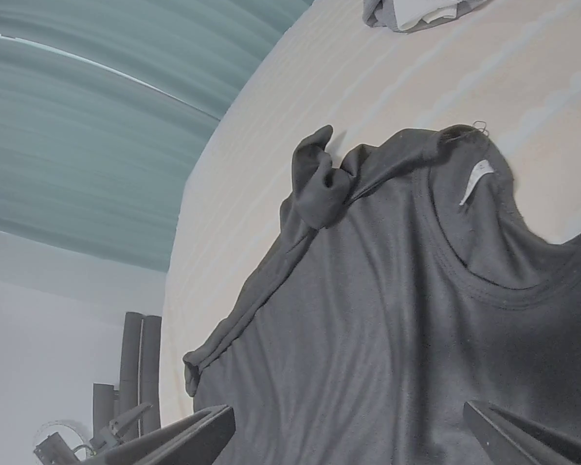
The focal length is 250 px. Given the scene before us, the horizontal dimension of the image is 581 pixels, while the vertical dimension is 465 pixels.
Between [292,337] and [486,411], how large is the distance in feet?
0.670

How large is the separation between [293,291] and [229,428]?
0.609 feet

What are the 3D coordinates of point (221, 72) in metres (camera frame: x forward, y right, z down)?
(1.307, -0.398, -0.876)

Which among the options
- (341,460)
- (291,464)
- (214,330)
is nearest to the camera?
(341,460)

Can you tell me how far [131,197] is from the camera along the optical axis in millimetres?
1787

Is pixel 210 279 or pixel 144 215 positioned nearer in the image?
pixel 210 279

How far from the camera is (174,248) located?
3.535 ft

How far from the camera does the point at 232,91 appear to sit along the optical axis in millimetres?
1392

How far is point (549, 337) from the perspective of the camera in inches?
3.00

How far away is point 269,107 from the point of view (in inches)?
23.56

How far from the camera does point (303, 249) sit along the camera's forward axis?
264 millimetres

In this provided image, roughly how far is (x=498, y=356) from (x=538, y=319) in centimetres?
3.0

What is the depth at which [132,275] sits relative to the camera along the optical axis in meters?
2.290

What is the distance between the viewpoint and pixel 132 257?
88.04 inches

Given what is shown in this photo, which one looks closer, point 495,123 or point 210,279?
point 495,123

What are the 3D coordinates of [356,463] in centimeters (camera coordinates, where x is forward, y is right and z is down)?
(13.0, 4.1, 16.5)

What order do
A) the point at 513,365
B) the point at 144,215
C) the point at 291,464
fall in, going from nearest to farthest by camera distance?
the point at 513,365 → the point at 291,464 → the point at 144,215

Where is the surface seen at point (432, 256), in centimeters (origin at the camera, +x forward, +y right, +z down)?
(14.8, 9.3, 1.4)

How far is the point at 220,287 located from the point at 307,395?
30.1 cm

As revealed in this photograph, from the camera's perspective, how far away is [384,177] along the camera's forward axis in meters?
0.197

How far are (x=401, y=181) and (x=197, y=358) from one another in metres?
0.432

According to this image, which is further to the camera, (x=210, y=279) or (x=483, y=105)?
(x=210, y=279)

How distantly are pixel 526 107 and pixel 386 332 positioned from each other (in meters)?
0.196
